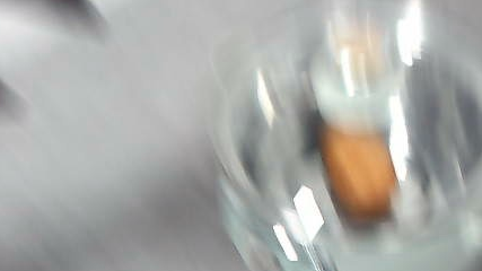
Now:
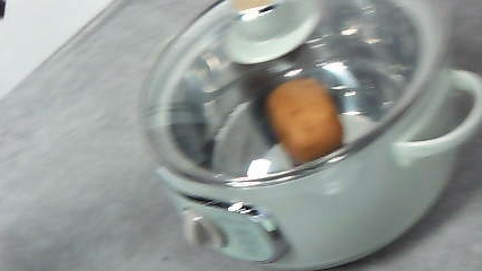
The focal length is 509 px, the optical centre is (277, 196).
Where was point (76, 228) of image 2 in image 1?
[100, 212]
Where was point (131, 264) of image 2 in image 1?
[158, 262]
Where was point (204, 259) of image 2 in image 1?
out of view
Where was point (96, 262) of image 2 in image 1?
[121, 252]
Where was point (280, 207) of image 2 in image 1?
[350, 255]
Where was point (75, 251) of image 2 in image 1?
[98, 235]
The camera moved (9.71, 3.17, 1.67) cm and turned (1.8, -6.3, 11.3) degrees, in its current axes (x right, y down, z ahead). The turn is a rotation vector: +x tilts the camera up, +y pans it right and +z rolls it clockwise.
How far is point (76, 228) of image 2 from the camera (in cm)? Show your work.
Match in image 1: (100, 212)
Lens distortion: small
With the camera's turn undone = (100, 212) rotated by (-1.8, 6.3, -11.3) degrees = (168, 255)
Shift in x = 168 − 76 = 92 px
Pixels from centre = 168 − 277 = -109 px
Depth = (focal length × move right − pixels from centre × move ahead) / shift = (509 × 9.71 − (-109) × 1.67) / 92 = (4942.39 − (-182.03)) / 92 = 5124.42 / 92 = 55.7 cm
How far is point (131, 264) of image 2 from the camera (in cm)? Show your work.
Match in image 1: (158, 262)
Lens distortion: small
With the camera's turn undone = (158, 262) rotated by (-1.8, 6.3, -11.3) degrees = (231, 293)
Shift in x = 231 − 131 = 100 px
Pixels from centre = 231 − 277 = -46 px
Depth = (focal length × move right − pixels from centre × move ahead) / shift = (509 × 9.71 − (-46) × 1.67) / 100 = (4942.39 − (-76.82)) / 100 = 5019.21 / 100 = 50.2 cm
